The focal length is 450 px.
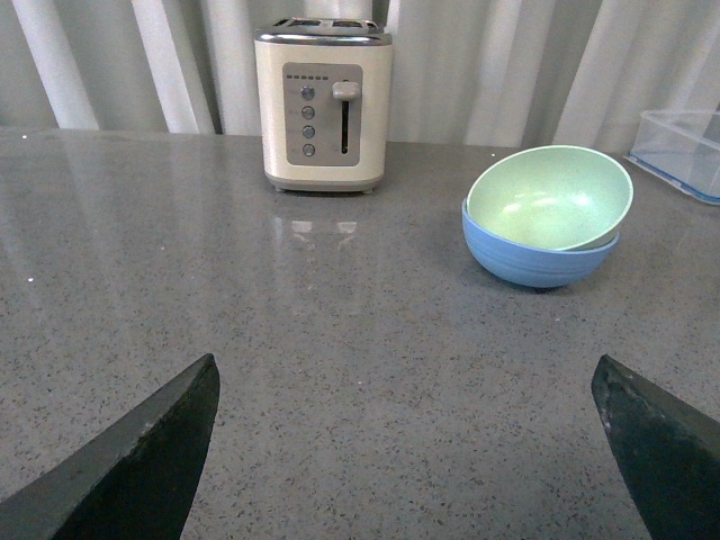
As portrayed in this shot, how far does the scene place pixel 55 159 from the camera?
2.114ft

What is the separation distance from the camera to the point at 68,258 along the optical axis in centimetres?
41.8

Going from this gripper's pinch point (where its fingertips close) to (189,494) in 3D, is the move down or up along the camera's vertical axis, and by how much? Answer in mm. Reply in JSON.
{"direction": "down", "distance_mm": 21}

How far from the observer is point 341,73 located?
18.77 inches

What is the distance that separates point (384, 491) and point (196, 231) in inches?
13.44

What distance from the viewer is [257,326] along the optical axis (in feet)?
1.140

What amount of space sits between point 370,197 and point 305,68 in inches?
6.69

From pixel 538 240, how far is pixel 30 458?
0.427m

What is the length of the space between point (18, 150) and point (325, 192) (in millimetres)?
488

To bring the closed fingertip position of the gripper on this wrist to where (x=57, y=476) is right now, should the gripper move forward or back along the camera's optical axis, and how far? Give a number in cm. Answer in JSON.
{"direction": "back", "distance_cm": 3.8}

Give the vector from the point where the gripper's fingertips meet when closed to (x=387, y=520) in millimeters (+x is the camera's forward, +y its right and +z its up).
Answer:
(122, 5, -101)

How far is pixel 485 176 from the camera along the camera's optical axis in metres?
0.437

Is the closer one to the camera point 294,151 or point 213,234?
point 213,234

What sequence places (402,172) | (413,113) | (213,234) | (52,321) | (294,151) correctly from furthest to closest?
(413,113) > (402,172) > (294,151) > (213,234) > (52,321)

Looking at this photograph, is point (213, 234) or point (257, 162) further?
point (257, 162)

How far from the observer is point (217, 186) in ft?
1.906

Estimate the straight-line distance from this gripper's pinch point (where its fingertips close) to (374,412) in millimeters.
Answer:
191

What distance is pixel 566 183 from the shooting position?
434mm

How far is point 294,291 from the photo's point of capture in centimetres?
38.9

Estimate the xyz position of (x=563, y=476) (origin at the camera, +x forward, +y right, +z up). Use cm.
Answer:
(24.9, 11.4, -11.2)

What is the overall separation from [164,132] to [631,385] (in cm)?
84.2

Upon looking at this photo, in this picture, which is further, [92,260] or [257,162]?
[257,162]

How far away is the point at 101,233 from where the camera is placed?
0.461 meters

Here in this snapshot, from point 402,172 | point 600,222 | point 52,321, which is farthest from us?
point 402,172

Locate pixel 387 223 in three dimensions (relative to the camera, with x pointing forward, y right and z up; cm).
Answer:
(50.9, 3.2, 6.0)

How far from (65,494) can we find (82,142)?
31.83 inches

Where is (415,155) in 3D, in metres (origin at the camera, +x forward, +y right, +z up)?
(0.734, 0.092, 0.197)
